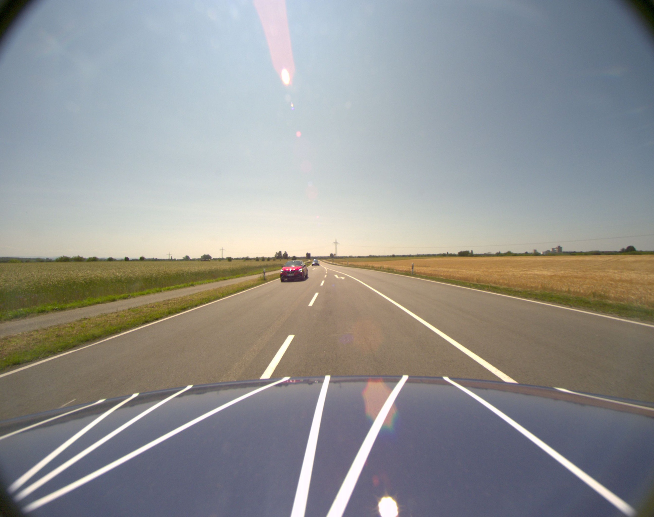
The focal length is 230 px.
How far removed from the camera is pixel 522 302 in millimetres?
7647

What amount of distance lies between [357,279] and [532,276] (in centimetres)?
1633

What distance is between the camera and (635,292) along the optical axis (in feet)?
39.6

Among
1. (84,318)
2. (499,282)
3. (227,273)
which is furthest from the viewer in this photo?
(227,273)

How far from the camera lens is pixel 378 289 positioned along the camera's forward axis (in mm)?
11736

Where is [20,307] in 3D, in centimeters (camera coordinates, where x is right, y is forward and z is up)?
(-1179, 879, -178)

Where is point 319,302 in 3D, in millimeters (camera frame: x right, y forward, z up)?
(-349, 8865, -1609)

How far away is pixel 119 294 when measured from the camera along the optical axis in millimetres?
12716

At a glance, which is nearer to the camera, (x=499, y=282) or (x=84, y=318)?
(x=84, y=318)

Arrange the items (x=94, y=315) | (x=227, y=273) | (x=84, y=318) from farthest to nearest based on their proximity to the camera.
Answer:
(x=227, y=273)
(x=94, y=315)
(x=84, y=318)

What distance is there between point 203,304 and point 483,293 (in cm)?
1159

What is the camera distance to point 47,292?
32.2 feet

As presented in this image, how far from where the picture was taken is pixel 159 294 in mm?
13450

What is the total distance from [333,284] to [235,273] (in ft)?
56.6

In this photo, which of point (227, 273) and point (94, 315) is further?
point (227, 273)

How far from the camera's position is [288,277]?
17004mm

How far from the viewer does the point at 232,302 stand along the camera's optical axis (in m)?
10.0

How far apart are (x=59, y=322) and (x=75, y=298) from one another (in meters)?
4.17

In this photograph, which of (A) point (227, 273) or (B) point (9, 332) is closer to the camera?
(B) point (9, 332)

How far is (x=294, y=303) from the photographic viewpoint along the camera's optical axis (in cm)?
905

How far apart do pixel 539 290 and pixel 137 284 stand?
85.6 ft

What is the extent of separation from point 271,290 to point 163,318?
628 centimetres

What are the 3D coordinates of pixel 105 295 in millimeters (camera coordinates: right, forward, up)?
(-11706, 12077, -1827)
